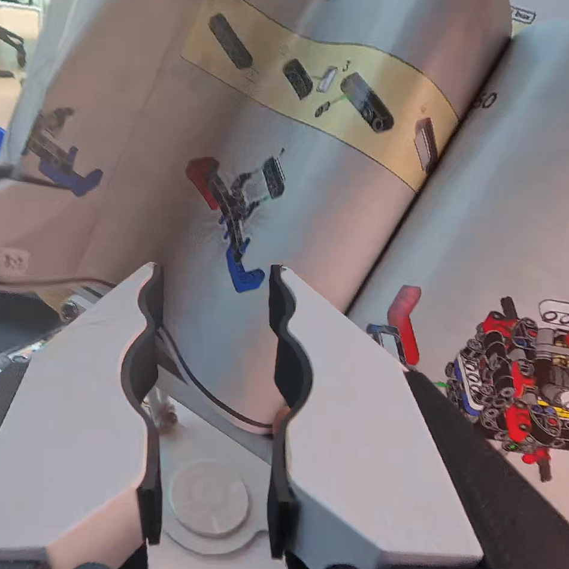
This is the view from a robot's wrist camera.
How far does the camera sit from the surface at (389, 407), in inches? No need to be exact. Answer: 3
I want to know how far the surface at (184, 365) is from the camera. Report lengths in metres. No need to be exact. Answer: 0.23
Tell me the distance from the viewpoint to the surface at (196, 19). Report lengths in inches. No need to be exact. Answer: 8
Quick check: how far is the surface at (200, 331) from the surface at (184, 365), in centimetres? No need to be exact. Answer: 2
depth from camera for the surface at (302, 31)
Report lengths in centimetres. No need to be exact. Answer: 22
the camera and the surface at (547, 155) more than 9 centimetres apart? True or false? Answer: True
